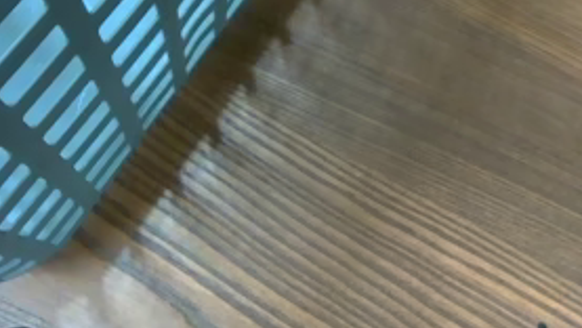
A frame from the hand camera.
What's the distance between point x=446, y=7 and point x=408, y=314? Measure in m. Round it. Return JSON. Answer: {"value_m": 0.19}
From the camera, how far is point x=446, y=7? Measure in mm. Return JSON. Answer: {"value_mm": 423}
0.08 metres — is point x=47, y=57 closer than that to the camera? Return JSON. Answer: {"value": false}
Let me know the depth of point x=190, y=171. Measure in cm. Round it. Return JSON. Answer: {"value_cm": 40}
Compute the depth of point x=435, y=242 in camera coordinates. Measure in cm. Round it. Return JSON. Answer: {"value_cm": 38}
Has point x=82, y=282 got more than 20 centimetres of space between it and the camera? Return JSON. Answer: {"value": true}
